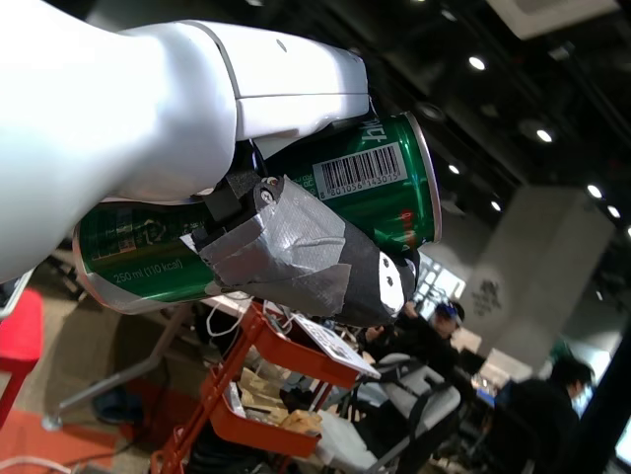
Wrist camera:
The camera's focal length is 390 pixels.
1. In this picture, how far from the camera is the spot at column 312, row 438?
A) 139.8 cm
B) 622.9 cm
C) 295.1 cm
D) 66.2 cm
A
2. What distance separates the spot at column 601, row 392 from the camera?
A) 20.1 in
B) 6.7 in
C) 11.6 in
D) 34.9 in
A
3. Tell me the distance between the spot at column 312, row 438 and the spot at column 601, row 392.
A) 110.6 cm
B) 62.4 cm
A
